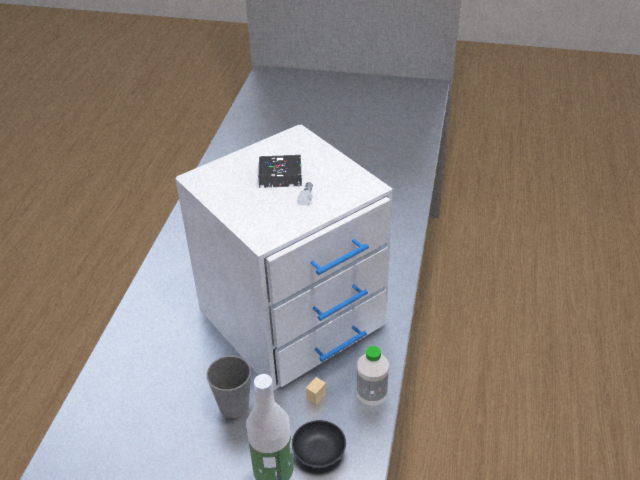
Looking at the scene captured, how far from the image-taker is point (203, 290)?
1714 millimetres

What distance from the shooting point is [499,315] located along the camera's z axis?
2593 mm

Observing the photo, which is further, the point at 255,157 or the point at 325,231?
the point at 255,157

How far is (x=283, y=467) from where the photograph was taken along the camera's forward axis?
4.489ft

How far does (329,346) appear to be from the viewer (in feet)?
5.378

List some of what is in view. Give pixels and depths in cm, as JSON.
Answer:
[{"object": "bottle", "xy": [372, 377], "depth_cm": 151.9}, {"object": "bowl", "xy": [318, 443], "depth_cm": 150.8}]

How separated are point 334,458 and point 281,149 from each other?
0.646 metres

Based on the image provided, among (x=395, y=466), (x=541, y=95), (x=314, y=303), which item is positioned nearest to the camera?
(x=314, y=303)

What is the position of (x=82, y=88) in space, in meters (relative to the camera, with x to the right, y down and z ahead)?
(-1.210, -0.772, 3.857)

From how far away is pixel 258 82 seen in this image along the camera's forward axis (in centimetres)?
262.3

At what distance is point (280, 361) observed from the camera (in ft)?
5.100

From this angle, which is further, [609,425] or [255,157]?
[609,425]

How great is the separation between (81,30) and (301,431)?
3535mm

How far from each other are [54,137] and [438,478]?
7.828 ft

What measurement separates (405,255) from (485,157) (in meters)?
1.520

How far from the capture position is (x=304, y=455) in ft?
4.876

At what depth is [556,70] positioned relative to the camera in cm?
387.5

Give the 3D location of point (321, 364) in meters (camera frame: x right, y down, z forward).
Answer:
(0.003, 0.274, 1.666)
